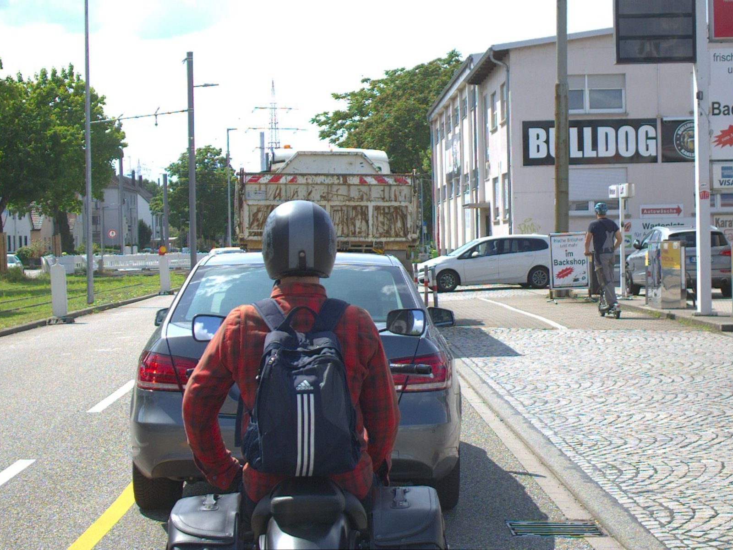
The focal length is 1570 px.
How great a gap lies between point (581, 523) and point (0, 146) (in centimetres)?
6570

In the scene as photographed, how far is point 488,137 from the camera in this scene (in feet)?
207

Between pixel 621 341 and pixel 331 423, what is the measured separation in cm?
1794

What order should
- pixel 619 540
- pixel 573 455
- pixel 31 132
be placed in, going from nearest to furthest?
pixel 619 540 → pixel 573 455 → pixel 31 132

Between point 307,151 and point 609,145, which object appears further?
point 609,145

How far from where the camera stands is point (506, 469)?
10.8 metres

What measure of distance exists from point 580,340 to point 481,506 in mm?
13420

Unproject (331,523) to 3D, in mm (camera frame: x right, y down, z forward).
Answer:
(-101, 709, 4513)

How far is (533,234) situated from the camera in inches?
1840

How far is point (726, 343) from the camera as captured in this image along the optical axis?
21.3m

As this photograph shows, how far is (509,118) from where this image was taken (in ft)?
183

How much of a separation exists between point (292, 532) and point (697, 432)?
26.1ft

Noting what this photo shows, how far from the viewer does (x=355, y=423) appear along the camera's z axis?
459 centimetres

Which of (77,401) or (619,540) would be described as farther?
(77,401)

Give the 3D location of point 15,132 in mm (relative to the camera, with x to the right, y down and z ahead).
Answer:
(-16005, -6474, 71507)

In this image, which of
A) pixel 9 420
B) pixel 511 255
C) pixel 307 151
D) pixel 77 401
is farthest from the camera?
pixel 511 255

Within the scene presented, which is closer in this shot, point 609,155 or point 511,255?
point 511,255

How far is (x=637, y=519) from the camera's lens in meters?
8.76

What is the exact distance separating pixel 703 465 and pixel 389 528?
5917mm

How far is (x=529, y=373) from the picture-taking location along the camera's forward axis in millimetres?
17586

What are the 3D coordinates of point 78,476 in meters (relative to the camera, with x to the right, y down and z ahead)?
(-1.89, 1.31, 10.31)

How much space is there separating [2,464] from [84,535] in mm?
2871

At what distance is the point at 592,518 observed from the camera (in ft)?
29.5
